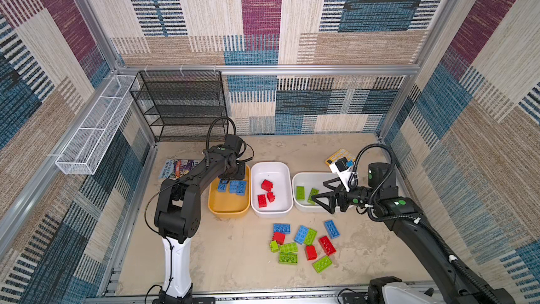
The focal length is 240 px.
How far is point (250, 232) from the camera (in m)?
0.911
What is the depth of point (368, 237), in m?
0.899
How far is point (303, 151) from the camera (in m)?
1.177
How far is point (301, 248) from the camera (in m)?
0.865
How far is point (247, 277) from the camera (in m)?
0.810
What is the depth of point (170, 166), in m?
1.085
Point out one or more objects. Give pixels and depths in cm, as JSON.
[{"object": "red lego brick flat", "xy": [262, 199], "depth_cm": 97.9}, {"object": "green lego plate", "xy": [323, 263], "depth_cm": 83.0}]
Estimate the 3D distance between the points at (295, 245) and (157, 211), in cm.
52.3
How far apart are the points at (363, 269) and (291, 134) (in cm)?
71.2
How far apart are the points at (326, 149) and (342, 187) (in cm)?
53.4
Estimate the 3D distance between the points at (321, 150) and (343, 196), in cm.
53.8
